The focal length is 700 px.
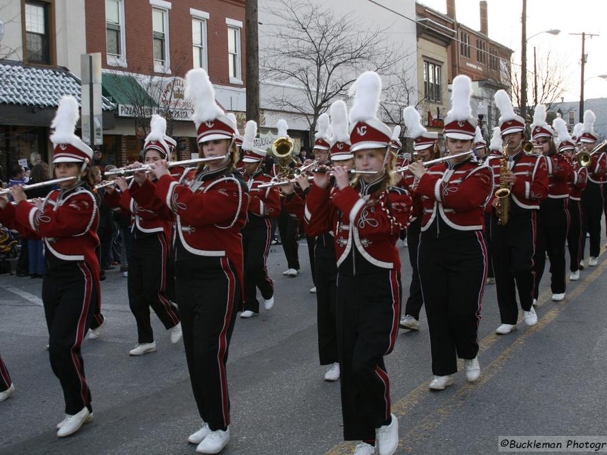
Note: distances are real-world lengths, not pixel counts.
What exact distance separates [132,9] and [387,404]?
1877 cm

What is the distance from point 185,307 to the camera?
4.64 meters

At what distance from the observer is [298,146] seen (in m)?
28.3

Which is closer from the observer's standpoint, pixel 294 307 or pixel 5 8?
pixel 294 307

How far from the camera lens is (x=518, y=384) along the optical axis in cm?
582

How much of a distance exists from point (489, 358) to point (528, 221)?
6.18 ft

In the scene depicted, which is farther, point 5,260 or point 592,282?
point 5,260

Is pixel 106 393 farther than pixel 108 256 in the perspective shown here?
No

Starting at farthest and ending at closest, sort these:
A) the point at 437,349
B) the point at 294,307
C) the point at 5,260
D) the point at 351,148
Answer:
the point at 5,260 > the point at 294,307 > the point at 437,349 > the point at 351,148

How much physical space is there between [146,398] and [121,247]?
8.26 m

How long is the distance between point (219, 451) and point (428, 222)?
255 cm

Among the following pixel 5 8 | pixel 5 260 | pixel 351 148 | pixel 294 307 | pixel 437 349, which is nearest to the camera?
pixel 351 148

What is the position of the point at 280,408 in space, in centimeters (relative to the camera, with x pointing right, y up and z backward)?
(-18, -140, -540)

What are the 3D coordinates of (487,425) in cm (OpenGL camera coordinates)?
(130, -139, -494)

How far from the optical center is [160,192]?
4.62 meters

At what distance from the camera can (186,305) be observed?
4635 millimetres

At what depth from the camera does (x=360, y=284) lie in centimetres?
432

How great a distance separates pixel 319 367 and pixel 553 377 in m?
2.04

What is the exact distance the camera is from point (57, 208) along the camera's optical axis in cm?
514

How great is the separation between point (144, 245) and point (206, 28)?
1753cm

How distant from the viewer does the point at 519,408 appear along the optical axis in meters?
5.24

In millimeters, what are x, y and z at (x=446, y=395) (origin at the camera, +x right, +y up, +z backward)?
(1144, -1340, -5598)

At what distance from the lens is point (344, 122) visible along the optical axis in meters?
5.43
